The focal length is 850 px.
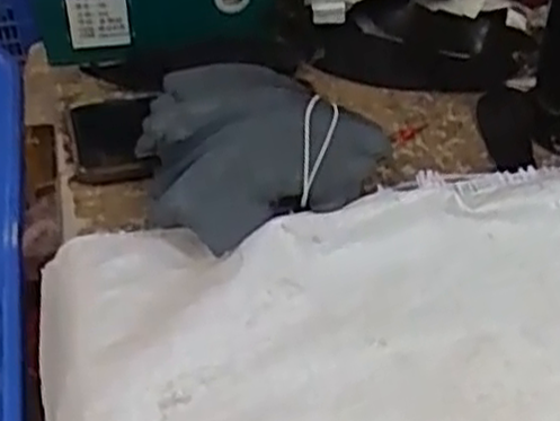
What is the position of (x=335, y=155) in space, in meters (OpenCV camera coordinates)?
(0.031, -0.031, 0.479)

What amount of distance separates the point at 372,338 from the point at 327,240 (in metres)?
0.065

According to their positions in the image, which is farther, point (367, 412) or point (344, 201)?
point (344, 201)

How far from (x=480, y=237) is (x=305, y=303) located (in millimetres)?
112

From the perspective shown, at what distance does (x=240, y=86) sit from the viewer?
49.3 centimetres

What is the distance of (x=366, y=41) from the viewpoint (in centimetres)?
65.1

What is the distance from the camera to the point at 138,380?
396 millimetres

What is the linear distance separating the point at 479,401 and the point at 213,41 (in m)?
0.364

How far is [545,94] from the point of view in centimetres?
55.9

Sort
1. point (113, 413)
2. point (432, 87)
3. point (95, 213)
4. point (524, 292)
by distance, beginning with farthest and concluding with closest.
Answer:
point (432, 87) > point (95, 213) > point (524, 292) > point (113, 413)

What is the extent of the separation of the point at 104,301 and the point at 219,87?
14.0 cm

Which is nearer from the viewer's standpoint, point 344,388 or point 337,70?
point 344,388

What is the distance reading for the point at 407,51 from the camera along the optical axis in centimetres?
64.1

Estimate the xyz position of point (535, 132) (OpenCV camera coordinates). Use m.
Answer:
(0.173, -0.052, 0.562)

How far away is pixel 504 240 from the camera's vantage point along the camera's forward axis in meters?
0.475

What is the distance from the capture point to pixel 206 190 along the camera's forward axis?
456 millimetres

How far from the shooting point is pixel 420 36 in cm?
64.9

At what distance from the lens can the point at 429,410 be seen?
38.9cm

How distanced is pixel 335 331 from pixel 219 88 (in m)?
0.161

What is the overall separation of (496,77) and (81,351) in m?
0.364

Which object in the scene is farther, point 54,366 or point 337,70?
point 337,70

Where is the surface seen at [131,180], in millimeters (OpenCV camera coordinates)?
(-89, -19, 519)

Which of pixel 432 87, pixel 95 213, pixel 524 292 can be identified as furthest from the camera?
pixel 432 87
